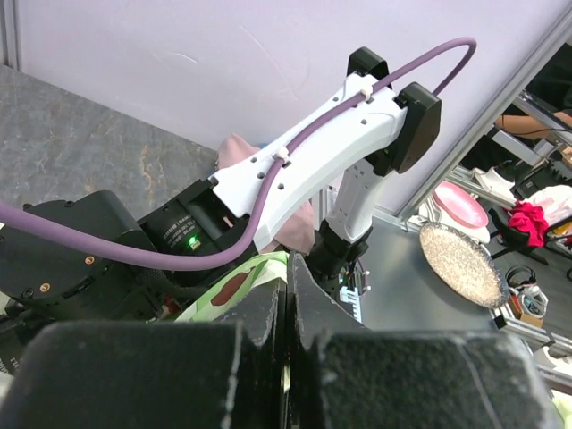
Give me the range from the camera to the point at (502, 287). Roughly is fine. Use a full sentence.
The depth at the point at (502, 287) is 905 millimetres.
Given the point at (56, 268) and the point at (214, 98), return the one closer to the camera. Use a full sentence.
Comparing the point at (56, 268) and the point at (214, 98), the smaller distance from the camera belongs to the point at (56, 268).
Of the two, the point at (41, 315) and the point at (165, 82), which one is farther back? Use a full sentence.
Measured from the camera, the farther of the point at (41, 315) and the point at (165, 82) is the point at (165, 82).
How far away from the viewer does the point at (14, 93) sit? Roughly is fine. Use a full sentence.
The z-distance from the camera to the point at (14, 93) is 693 millimetres.
